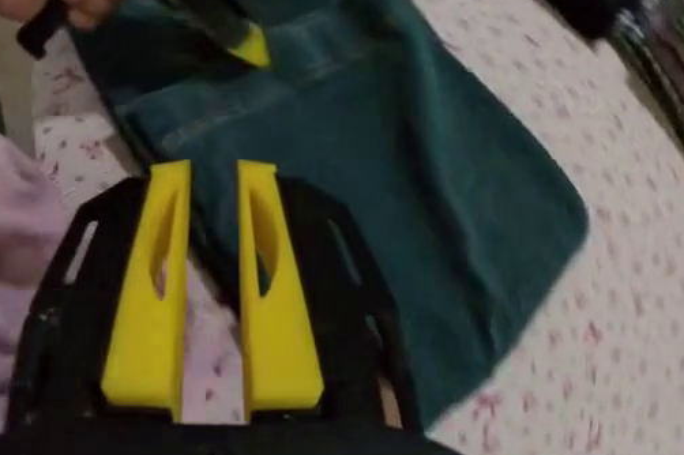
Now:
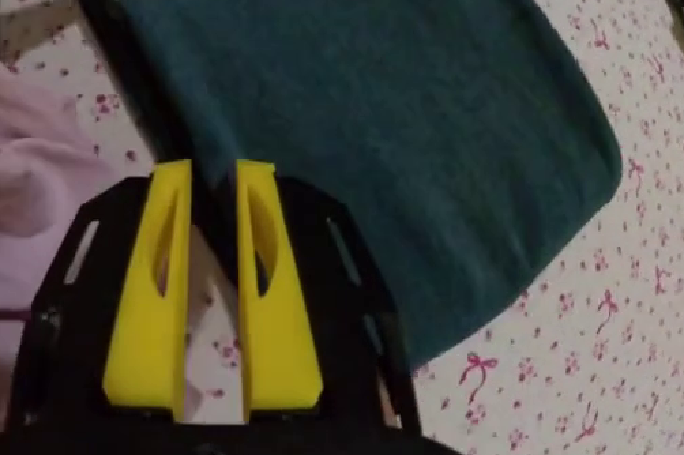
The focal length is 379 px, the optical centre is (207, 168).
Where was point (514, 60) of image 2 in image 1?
[487, 149]
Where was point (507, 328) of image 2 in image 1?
[506, 371]
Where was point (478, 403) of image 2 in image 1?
[492, 435]
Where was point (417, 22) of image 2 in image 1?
[406, 129]
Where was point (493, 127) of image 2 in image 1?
[475, 208]
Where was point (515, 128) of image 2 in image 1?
[493, 206]
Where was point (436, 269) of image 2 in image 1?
[441, 331]
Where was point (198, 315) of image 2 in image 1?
hidden
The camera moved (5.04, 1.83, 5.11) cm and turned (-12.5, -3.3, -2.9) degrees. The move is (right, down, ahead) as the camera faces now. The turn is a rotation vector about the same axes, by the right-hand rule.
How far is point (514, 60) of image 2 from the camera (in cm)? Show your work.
Same point in image 1: (487, 149)
Lens distortion: too large to triangulate
Estimated depth ~ 26.2 cm
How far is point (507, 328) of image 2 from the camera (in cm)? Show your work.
Same point in image 1: (506, 371)
Lens distortion: too large to triangulate
Estimated depth ~ 24.1 cm
